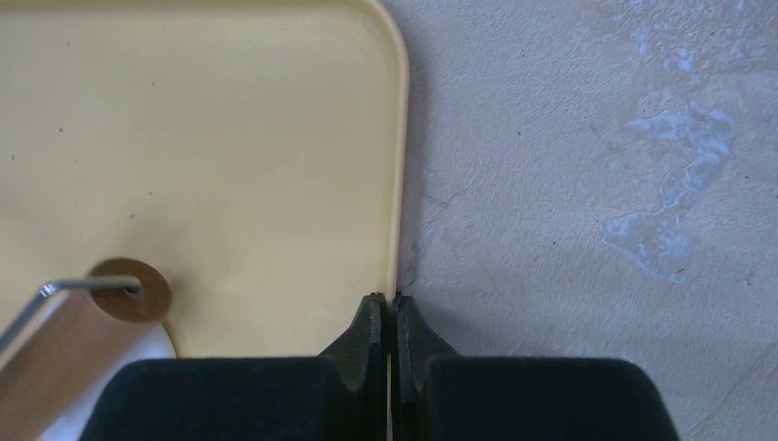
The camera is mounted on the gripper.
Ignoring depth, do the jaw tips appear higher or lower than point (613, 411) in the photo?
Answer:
In the photo, the jaw tips appear higher than point (613, 411).
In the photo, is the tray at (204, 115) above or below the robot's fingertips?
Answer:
In the photo, the tray at (204, 115) is above the robot's fingertips.
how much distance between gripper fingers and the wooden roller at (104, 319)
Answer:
I'd put it at 3.8 inches.
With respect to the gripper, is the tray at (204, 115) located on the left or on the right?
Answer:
Pretty sure it's left.
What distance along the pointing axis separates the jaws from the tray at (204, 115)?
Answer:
2.3 inches more.
